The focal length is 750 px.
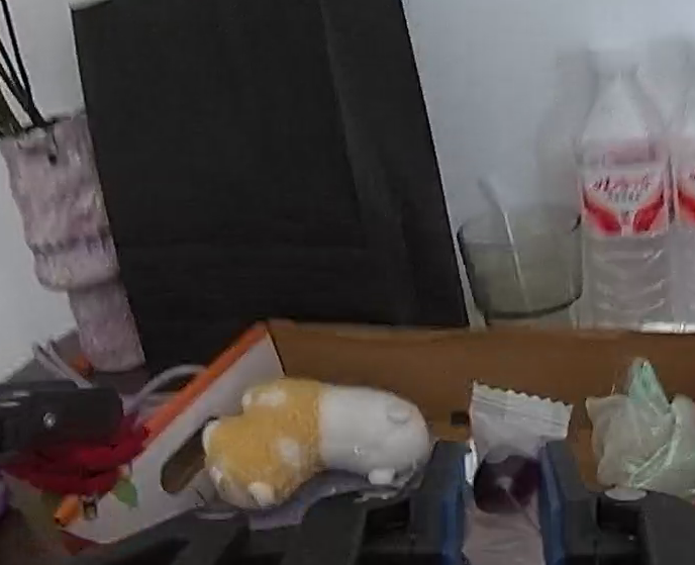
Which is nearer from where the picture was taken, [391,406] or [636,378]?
[636,378]

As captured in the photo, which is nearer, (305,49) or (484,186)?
(305,49)

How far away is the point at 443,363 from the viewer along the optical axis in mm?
469

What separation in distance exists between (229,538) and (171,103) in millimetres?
475

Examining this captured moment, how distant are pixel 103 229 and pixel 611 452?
0.46 meters

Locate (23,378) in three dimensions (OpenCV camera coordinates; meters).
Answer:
(-0.342, 0.097, 0.732)

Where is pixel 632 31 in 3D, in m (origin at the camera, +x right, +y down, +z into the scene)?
(0.179, -0.164, 0.442)

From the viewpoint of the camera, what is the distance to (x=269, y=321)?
533 millimetres

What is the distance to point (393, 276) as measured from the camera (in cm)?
49.6

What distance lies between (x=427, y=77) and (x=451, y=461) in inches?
17.68

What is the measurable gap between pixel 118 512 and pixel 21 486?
0.20 m

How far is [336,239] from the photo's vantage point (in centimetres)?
48.7

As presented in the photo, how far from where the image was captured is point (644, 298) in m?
0.46

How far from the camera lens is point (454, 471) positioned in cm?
11.2

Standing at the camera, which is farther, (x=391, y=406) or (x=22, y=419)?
(x=391, y=406)

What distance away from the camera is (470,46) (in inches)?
19.81

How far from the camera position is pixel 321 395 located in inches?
17.94

